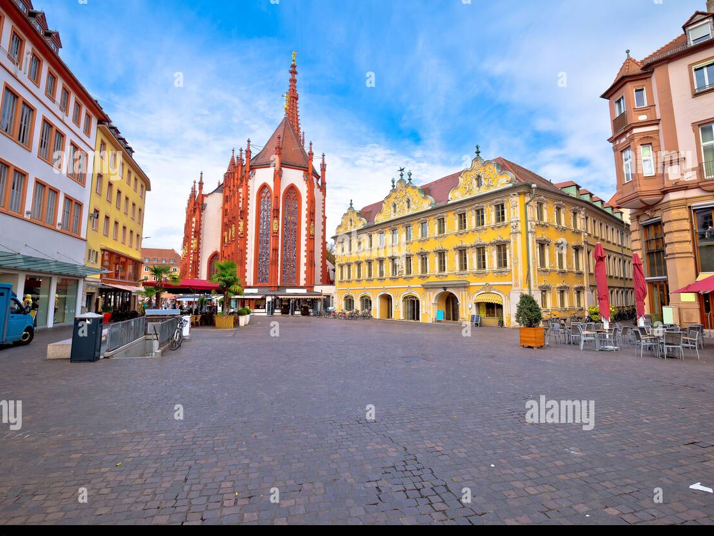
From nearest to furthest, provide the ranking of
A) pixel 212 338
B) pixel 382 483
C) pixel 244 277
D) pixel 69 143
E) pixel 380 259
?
1. pixel 382 483
2. pixel 212 338
3. pixel 69 143
4. pixel 380 259
5. pixel 244 277

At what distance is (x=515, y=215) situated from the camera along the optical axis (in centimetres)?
2803

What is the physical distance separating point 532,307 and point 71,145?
30.5 metres

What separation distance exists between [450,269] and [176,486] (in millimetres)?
31499

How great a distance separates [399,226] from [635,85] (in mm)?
22973

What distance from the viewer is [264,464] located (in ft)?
13.0

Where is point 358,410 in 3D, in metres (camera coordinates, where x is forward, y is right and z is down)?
(6.03, 0.04, 2.35)

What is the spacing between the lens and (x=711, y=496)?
10.4 feet

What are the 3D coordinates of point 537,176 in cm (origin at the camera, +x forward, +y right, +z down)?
(3447, 1720, -872)

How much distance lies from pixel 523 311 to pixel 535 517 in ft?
42.7

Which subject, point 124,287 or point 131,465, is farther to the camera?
point 124,287

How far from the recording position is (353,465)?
3933 millimetres

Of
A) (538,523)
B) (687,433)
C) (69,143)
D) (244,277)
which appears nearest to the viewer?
(538,523)

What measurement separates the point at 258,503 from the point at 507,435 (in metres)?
3.31

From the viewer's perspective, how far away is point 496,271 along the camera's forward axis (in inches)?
1141

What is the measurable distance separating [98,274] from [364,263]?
85.7 feet

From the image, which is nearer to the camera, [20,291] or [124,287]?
[20,291]

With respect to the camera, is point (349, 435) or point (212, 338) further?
point (212, 338)

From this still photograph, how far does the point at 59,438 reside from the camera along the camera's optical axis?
4.74m

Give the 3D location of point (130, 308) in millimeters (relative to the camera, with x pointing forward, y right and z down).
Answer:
(41334, -24847, 4487)

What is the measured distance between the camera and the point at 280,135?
67113 mm

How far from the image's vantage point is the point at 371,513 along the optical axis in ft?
9.75

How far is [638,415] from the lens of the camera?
5.61 meters
